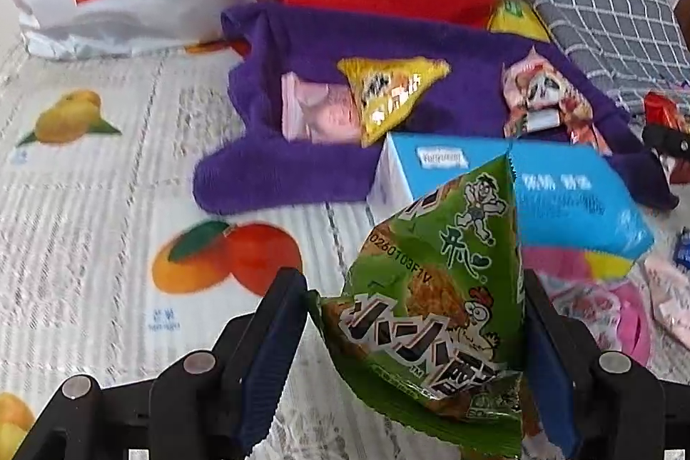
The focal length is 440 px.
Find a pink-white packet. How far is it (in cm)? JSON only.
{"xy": [545, 98], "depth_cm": 35.6}
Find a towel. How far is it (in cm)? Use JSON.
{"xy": [285, 163], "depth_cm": 24.0}
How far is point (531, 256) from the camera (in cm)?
19.4
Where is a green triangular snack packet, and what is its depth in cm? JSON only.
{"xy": [442, 298], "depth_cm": 9.6}
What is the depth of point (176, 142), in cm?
26.7
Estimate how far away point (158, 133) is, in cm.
26.9
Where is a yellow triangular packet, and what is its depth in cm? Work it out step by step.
Position in the image: (388, 95)
Edge pixels: (353, 102), (449, 73)
Size in the image = sqrt((449 - 353)^2 + (102 - 73)^2) = 100 px
Real size ≈ 6.5 cm
Distance from the camera = focal length * real size / size in the image = 440 * 6.5 / 100 = 28.6 cm
